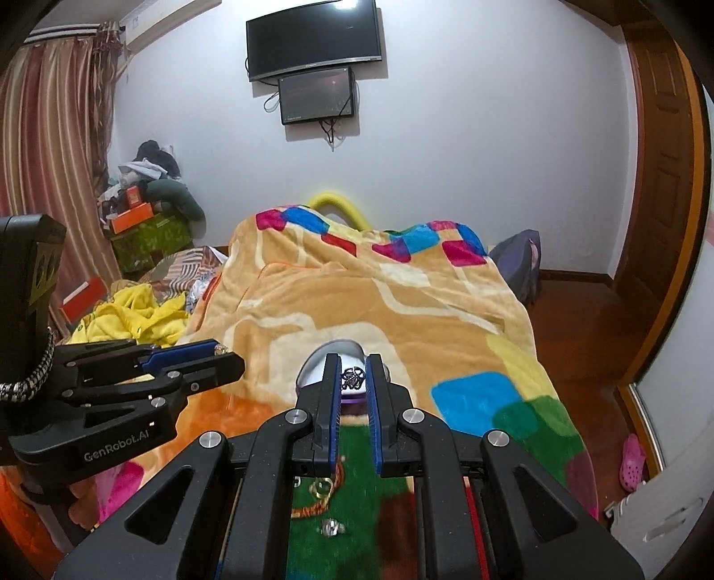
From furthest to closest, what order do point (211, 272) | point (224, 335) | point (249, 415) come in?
point (211, 272) → point (224, 335) → point (249, 415)

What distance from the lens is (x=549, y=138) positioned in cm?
105.2

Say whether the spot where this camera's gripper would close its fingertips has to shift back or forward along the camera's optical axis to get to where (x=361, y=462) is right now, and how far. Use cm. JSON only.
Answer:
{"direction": "forward", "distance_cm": 8.7}

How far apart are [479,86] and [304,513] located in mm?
1679

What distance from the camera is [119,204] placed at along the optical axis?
1189mm

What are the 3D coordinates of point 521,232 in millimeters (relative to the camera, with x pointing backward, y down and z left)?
(-1277, -346, -956)

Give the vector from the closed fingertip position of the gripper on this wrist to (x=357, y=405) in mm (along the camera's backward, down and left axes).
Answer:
(-136, 76, -9)

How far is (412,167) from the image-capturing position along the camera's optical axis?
4.376 ft

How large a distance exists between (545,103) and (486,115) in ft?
1.338

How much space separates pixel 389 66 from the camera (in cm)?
104.2

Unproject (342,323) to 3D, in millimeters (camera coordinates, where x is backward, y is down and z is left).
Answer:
(-400, 40, 8)

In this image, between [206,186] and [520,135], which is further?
[206,186]

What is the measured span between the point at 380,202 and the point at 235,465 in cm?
153.5

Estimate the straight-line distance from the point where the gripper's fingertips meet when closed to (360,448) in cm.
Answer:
14.6

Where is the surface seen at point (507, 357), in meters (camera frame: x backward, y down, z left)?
(-0.312, 0.081, -0.208)

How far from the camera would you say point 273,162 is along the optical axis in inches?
56.09

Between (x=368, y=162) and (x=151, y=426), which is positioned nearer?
(x=151, y=426)

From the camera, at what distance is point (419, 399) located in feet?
0.919

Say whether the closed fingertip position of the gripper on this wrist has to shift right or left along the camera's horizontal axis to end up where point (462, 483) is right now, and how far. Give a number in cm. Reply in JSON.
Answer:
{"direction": "right", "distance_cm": 2.6}

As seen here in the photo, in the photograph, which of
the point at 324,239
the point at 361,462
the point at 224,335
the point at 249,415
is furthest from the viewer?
the point at 324,239

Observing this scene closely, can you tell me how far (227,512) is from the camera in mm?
53

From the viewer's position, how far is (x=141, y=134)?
1347 millimetres

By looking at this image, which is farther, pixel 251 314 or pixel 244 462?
pixel 251 314

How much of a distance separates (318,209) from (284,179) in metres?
0.277

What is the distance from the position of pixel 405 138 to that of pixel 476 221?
61.7 centimetres

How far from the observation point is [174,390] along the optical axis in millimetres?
107

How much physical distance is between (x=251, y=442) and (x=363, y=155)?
1502mm
